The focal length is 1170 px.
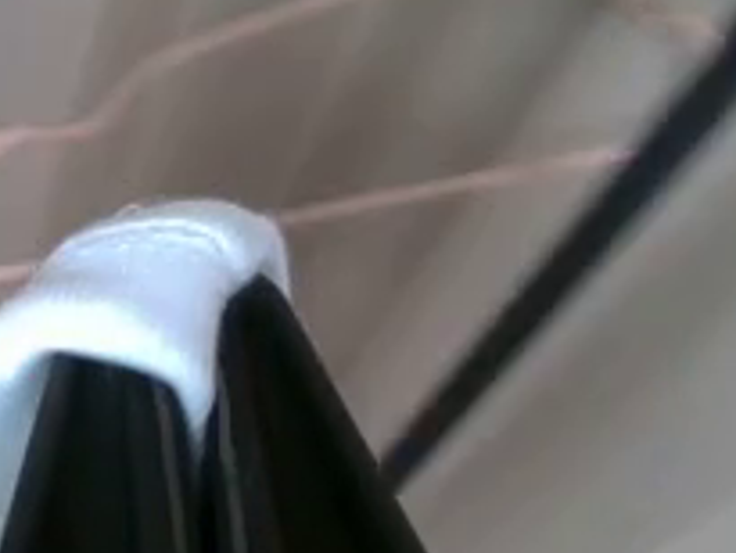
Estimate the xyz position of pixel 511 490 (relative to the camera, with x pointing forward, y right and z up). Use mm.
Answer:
(904, 101, -158)

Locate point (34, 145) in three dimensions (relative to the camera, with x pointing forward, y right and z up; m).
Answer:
(0.833, -0.242, 0.097)

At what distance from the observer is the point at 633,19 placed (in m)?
0.618

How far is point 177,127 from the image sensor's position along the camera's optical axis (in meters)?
0.749

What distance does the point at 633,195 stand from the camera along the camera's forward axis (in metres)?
0.439

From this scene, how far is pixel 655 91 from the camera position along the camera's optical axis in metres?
0.639

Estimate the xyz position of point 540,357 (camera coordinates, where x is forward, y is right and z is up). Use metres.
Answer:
(0.844, 0.112, -0.056)

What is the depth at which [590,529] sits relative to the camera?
0.857 meters

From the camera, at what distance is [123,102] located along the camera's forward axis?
73.1cm

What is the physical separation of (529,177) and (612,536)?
0.295 metres

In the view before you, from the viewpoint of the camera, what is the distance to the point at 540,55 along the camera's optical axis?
0.647 m

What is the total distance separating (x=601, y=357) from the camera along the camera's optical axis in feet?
2.651

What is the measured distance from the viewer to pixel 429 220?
0.732 metres
